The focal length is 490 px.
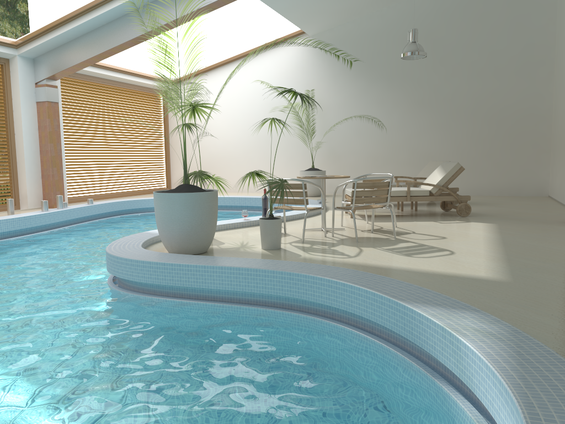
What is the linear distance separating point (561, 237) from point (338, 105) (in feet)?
25.9

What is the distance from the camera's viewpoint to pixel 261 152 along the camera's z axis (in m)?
13.7

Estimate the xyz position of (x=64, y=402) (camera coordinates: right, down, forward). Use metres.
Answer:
(-1.11, 0.97, 2.50)

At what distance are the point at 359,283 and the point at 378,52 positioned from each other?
10.1 meters

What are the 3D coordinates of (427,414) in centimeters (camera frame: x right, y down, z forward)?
(69, 96, 233)

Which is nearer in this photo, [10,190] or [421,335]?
[421,335]

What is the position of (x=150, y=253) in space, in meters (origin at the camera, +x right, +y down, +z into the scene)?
(-1.26, 0.40, 4.67)

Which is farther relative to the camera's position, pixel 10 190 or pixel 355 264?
pixel 10 190

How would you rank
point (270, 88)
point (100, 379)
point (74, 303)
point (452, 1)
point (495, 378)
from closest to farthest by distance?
point (495, 378)
point (100, 379)
point (74, 303)
point (452, 1)
point (270, 88)

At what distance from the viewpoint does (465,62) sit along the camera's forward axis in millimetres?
11539

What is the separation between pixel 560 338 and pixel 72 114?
11.5 metres

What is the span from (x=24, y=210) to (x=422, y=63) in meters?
9.54

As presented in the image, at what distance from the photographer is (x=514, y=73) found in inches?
441

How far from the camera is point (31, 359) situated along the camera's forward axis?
3.06 m

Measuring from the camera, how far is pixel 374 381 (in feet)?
8.79

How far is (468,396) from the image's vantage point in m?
2.50

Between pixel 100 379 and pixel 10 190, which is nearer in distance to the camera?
pixel 100 379

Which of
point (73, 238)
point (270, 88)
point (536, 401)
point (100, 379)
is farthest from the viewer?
point (270, 88)

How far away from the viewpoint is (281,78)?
523 inches

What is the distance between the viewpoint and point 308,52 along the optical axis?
42.4 ft

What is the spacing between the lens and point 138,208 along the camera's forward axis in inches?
447

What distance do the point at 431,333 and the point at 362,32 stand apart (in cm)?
1103

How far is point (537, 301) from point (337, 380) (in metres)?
1.52
